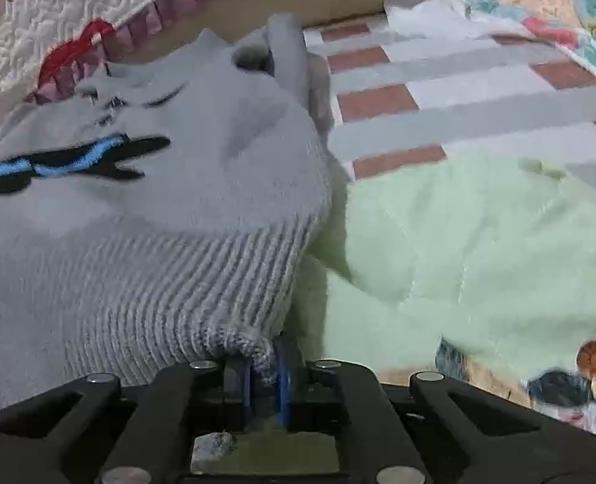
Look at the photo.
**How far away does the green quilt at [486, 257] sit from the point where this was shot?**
18.7 cm

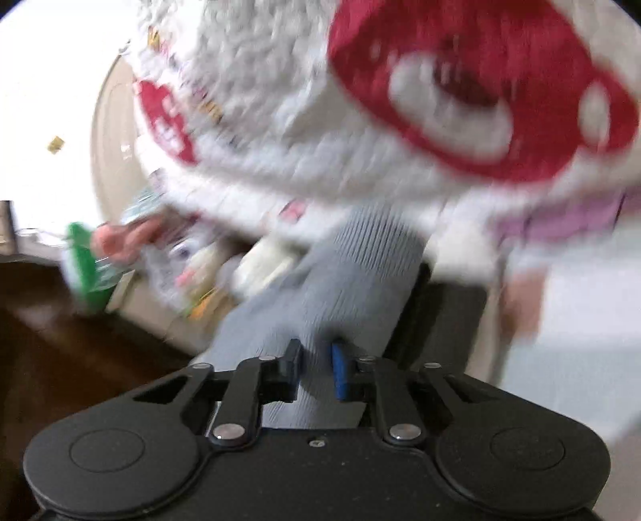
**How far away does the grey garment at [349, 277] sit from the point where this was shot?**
14.7 cm

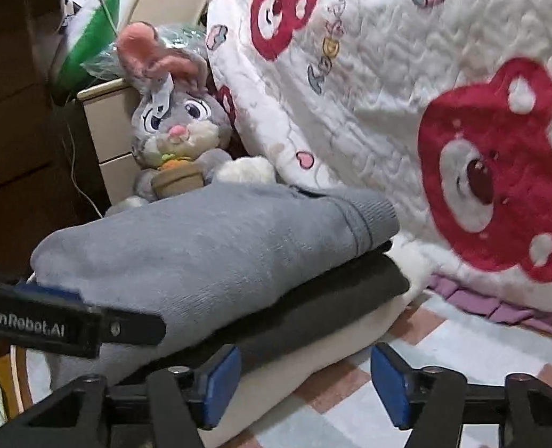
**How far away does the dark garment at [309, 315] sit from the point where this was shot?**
34.8 cm

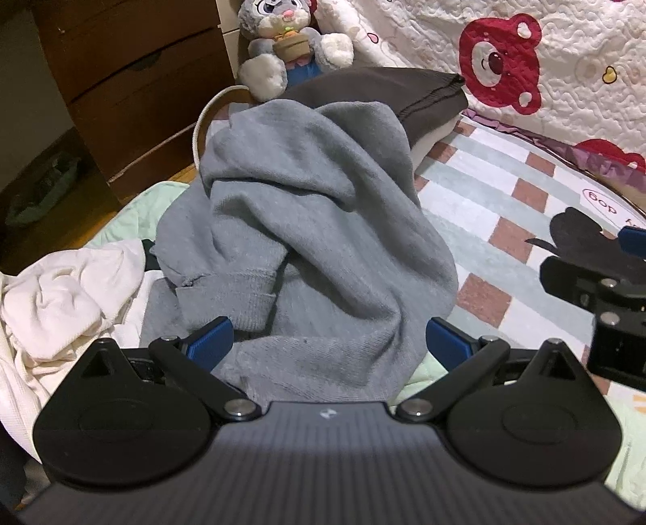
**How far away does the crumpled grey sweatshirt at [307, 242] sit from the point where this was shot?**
29.0 cm

